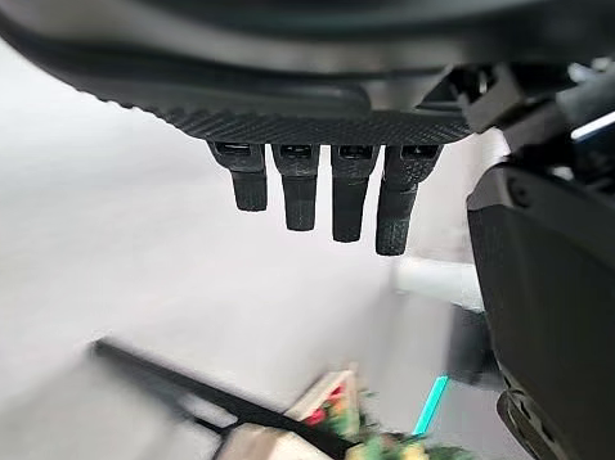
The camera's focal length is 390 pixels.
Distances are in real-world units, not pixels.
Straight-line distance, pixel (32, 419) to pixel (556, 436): 681mm.
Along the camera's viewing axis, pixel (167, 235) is 743mm out.
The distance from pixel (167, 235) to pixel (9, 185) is 267mm.
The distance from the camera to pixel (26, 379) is 534mm.
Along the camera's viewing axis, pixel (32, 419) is 541mm out.
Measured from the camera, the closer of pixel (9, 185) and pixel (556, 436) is pixel (556, 436).
